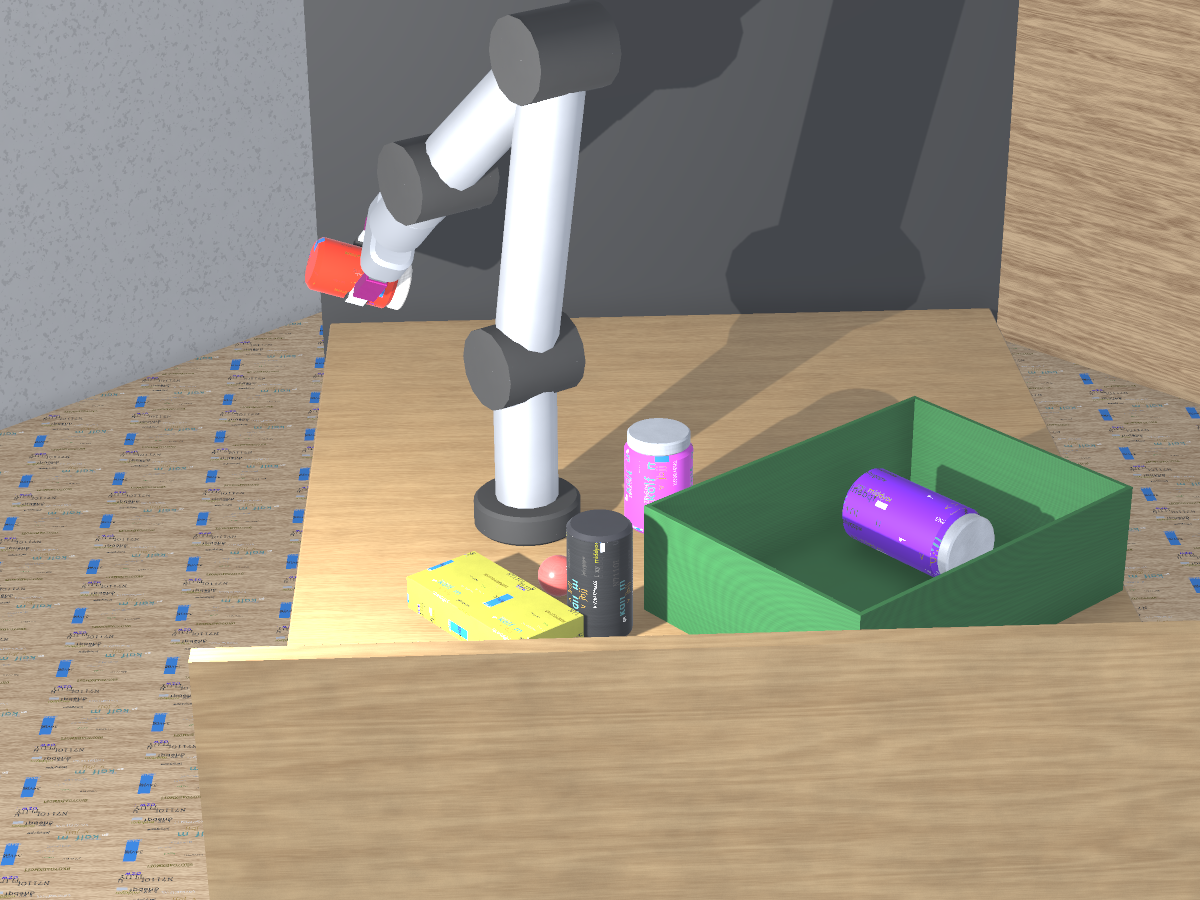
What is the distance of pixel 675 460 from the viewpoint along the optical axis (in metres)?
2.66

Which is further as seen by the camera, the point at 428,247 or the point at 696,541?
the point at 428,247

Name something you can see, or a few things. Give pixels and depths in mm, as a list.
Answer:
- box [488,603]: 2495 mm

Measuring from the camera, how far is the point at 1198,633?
1.83 m

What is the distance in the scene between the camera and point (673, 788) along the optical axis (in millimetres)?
1871

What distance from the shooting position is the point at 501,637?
2.44 meters

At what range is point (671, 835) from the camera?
6.199 ft

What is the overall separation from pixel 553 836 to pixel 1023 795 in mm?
358

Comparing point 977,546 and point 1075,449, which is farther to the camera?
point 1075,449

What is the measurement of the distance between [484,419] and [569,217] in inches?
19.42

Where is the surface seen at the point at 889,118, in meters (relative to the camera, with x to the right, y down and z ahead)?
(0.367, -0.420, 3.156)

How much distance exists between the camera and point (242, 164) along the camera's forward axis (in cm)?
538.6

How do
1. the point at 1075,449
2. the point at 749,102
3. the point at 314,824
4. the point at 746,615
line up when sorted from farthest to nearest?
the point at 1075,449, the point at 749,102, the point at 746,615, the point at 314,824

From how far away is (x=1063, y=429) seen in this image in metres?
5.10

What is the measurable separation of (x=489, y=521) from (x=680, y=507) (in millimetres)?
250

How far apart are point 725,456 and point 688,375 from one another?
0.764 feet

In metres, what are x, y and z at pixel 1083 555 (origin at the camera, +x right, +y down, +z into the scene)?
(0.489, 0.107, 2.516)

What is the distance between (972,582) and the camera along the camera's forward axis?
7.881 ft
